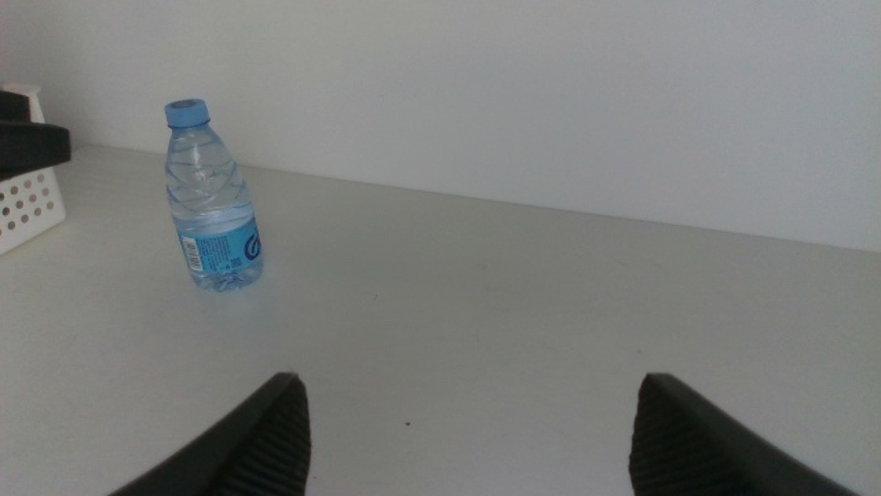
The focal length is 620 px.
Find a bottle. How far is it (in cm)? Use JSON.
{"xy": [214, 193], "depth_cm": 51.9}
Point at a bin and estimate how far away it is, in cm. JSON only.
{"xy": [30, 207], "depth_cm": 65.0}
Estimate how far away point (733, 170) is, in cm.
60.0
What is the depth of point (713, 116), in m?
0.580
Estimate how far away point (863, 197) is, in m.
0.571
